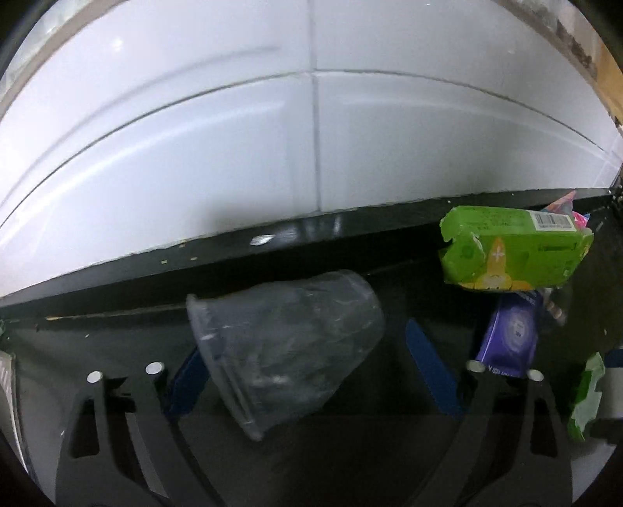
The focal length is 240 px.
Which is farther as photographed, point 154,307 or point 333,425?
point 154,307

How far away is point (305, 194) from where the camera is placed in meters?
0.221

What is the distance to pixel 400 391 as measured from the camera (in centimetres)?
11.5

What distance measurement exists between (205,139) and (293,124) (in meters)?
0.073

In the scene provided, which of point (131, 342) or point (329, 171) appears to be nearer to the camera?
point (131, 342)

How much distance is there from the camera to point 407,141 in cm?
20.0

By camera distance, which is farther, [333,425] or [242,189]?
[242,189]

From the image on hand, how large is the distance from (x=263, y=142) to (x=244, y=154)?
0.018 meters

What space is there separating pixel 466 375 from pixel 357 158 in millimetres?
195

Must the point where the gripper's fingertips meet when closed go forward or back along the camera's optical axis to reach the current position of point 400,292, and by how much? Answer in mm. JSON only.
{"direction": "forward", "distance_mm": 23}

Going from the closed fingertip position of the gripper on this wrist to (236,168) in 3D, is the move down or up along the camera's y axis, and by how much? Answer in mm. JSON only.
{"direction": "up", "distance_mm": 109}

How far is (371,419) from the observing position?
10.7 cm

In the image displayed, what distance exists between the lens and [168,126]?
148mm

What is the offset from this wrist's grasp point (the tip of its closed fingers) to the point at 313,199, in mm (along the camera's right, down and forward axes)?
(1, -87, 97)

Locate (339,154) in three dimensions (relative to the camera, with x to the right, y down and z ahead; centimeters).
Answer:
(2.4, -8.9, 20.1)

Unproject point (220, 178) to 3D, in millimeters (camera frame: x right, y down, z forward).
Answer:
(-81, -67, 192)

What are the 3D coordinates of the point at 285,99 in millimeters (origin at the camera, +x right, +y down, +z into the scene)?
(-21, -120, 158)

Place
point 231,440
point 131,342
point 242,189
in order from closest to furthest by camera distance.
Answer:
point 231,440
point 131,342
point 242,189

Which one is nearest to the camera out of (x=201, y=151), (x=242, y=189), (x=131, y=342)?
(x=131, y=342)

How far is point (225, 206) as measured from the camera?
212 millimetres

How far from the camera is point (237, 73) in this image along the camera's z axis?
0.441 ft

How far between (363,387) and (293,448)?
2.09 inches

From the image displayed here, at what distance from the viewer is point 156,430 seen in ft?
0.134

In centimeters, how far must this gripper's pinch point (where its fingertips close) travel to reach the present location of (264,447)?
8.2

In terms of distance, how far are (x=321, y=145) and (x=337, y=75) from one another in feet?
0.209

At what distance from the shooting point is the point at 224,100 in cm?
14.8

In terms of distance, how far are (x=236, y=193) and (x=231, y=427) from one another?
18.5cm
